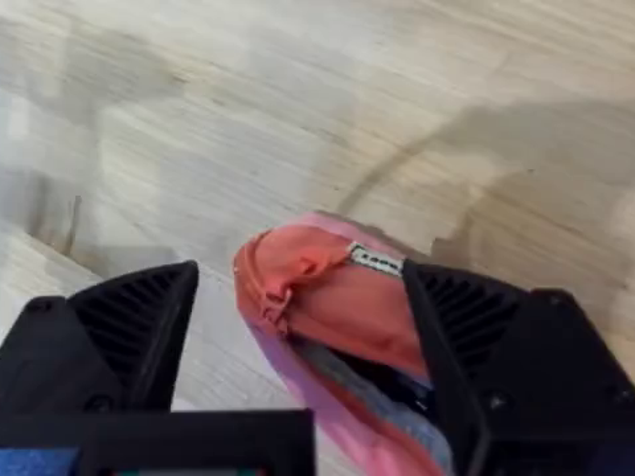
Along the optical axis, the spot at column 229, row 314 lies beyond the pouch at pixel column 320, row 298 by 10 centimeters.
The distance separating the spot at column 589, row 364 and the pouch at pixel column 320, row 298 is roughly 10 centimeters.
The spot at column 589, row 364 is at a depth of 12 centimeters.
